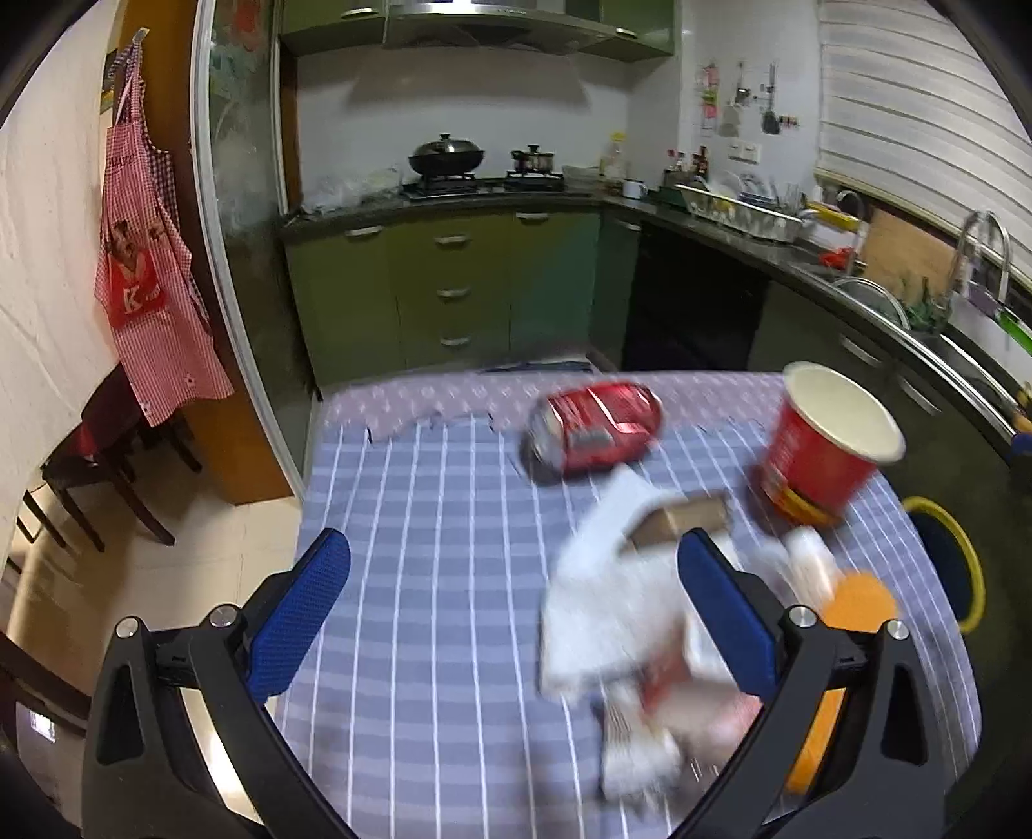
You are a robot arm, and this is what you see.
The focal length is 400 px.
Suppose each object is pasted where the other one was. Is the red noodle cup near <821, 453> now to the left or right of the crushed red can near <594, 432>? left
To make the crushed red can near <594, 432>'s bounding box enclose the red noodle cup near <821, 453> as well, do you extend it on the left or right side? right
